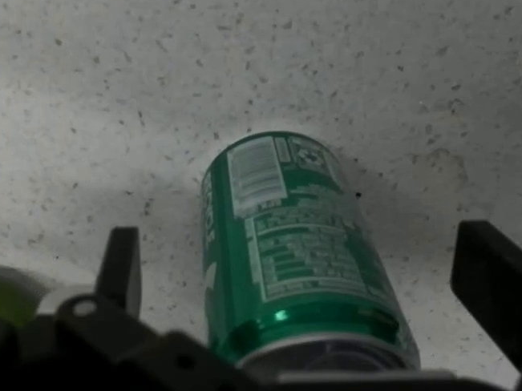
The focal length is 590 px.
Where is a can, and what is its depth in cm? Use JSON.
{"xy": [304, 313], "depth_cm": 14.7}
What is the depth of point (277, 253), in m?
0.165
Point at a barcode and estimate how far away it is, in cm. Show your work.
Location: (257, 179)
Edges: (230, 181), (281, 169)
Size in pixels = sqrt((281 - 230)**2 + (181 - 169)**2) = 52 px
Actual size ~ 1.8 cm
Distance from the camera = focal length * actual size / size in pixels = 590 * 1.8 / 52 = 20.4 cm
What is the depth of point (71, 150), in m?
0.228
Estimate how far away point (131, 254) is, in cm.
14.3
